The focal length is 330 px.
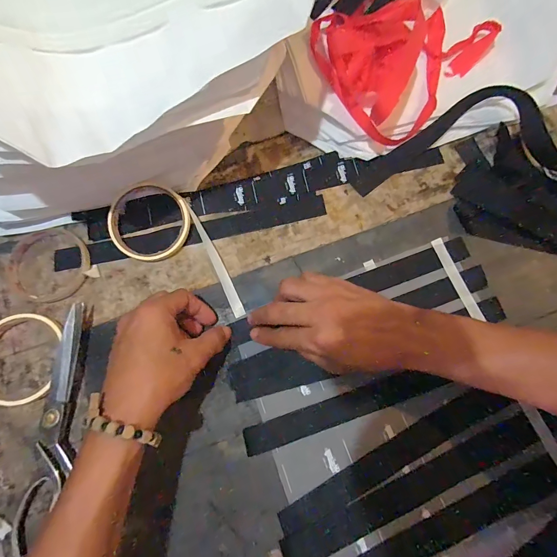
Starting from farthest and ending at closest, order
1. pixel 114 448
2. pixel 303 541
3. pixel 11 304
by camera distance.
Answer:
pixel 11 304, pixel 303 541, pixel 114 448

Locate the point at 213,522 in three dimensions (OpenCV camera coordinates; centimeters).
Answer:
(-6.0, 22.5, 30.9)

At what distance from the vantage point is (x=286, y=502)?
30.9 cm

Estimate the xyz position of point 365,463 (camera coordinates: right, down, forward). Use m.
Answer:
(0.082, 0.174, 0.315)

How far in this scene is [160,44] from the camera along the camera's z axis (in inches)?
10.10

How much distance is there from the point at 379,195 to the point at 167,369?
295 millimetres

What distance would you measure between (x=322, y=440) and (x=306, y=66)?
40.7cm

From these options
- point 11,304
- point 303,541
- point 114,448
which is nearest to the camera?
point 114,448

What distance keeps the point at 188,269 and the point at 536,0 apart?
1.623ft

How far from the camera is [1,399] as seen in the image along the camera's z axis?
324mm

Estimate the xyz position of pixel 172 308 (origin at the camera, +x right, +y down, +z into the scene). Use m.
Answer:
(-0.096, 0.027, 0.296)

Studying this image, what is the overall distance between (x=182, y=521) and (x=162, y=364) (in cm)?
16.7

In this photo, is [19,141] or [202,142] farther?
[202,142]

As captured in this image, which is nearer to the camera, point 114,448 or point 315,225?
point 114,448

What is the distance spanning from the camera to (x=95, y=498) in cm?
20.9

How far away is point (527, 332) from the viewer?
0.921 ft

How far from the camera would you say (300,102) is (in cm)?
37.1

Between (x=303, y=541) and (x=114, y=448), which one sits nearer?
(x=114, y=448)

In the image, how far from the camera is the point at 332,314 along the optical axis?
11.14 inches

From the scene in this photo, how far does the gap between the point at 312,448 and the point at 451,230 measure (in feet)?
0.91

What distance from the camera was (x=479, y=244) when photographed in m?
0.37

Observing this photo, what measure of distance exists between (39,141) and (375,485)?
0.40 m

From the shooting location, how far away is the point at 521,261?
36.3 centimetres
